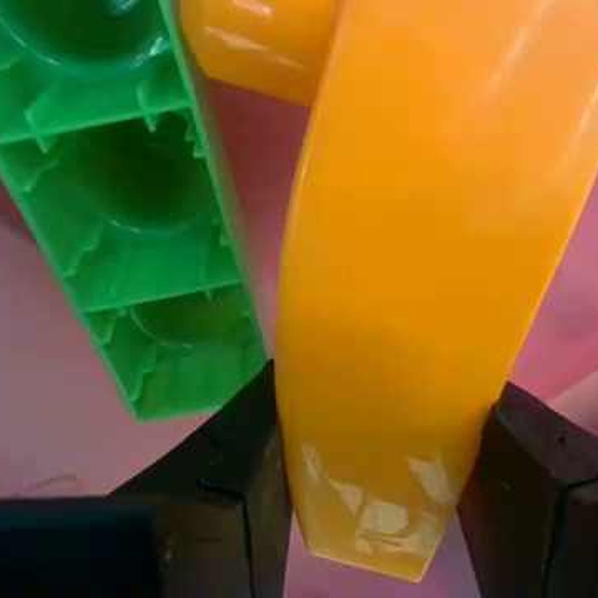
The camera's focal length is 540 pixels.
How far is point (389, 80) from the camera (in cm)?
6.4
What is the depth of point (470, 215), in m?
0.070
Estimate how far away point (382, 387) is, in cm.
8.2
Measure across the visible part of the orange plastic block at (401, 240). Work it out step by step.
Actual size ≈ 3.6 cm
Opposite edges: (292, 196), (540, 297)
Size in the image = sqrt((540 - 292)^2 + (297 - 196)^2) = 268 px
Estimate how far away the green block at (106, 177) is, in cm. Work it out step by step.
Actual size ≈ 3.4 cm
Opposite edges: (26, 222), (210, 119)
Size in the image = sqrt((210 - 26)^2 + (222 - 119)^2) = 211 px
Distance = focal length * actual size / size in the image = 540 * 3.4 / 211 = 8.7 cm
